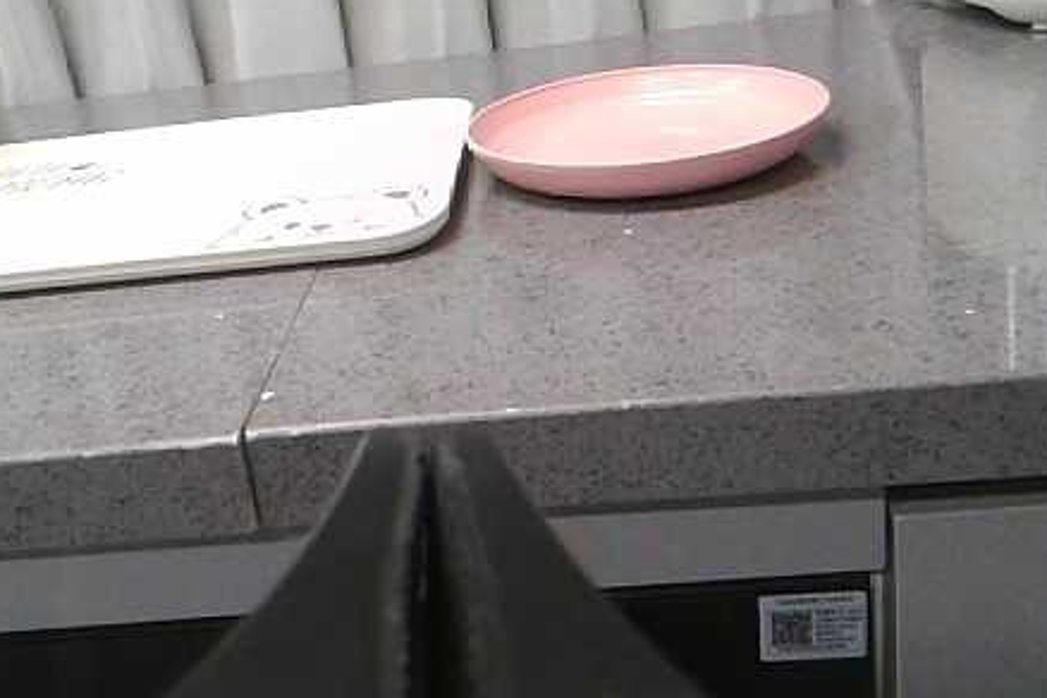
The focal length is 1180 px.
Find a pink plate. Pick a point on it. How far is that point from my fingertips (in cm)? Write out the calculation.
Where the fingertips would meet: at (430, 516), depth ≈ 12.0 cm
Pink plate: at (672, 127), depth ≈ 69.5 cm
Forward = object depth - fingertip depth = 69.5 - 12.0 = 57.5 cm
Right of the fingertips ≈ 14.2 cm
Down from the fingertips ≈ -8.5 cm
Straight-line distance = √(forward² + right² + down²) = √(57.5² + 14.2² + (-8.5)²) = 59.8 cm
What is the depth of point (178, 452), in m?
0.429
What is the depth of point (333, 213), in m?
0.634
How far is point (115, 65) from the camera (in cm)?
107.0
